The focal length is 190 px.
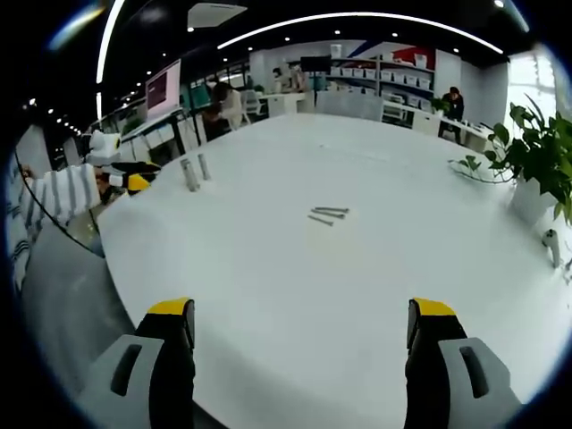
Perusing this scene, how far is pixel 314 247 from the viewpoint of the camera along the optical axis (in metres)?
0.24

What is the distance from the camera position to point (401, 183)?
348 millimetres

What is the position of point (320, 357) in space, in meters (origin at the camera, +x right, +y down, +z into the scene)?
(0.022, 0.123, 0.133)

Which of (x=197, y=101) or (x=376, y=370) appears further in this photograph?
(x=197, y=101)

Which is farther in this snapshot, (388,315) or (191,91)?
(191,91)

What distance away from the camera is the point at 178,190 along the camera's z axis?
0.38 metres

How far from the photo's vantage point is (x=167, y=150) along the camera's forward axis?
1.87 meters

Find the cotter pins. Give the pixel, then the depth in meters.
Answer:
[328,212], 0.288 meters

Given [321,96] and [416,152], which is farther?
[321,96]

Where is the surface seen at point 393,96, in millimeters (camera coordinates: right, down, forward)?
(2374, -2952, 3430)

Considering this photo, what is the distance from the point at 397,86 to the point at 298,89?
2434 millimetres

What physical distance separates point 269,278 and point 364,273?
107mm

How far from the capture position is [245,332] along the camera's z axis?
0.15 metres

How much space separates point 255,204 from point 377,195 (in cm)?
21.6

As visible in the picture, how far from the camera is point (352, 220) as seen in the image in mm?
271

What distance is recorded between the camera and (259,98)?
309.4 cm

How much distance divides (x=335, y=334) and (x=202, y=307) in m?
0.14

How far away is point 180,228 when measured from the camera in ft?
0.91
